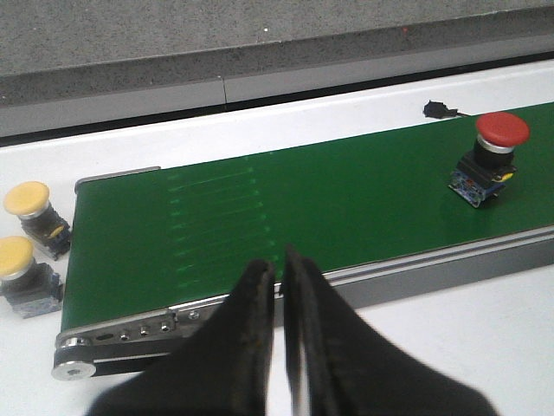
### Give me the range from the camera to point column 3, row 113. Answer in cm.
About 52 cm.

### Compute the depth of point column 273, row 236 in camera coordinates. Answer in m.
About 0.36 m.

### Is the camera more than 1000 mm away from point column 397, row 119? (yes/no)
No.

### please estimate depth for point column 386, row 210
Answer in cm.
About 37 cm.

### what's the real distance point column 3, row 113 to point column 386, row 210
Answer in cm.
About 46 cm.

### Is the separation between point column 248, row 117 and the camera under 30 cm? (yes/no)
No.

